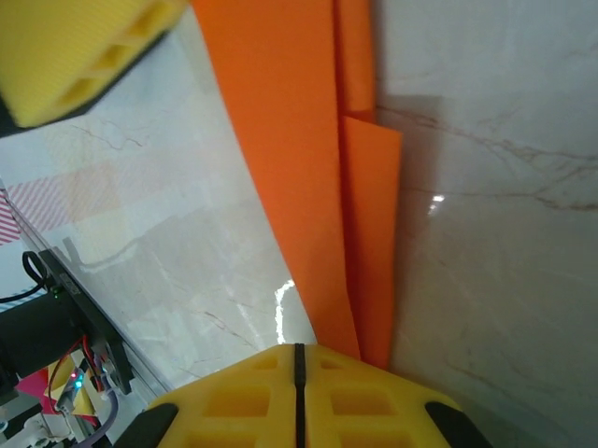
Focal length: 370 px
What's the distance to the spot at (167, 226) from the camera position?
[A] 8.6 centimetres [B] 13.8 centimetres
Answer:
B
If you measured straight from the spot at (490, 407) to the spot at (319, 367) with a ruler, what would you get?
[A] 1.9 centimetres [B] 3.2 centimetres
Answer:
B
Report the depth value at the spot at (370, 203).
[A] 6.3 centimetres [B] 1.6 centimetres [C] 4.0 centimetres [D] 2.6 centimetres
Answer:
A
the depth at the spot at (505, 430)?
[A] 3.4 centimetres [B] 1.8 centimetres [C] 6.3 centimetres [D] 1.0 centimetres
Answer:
C
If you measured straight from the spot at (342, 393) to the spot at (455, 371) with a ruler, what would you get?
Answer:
2.1 centimetres
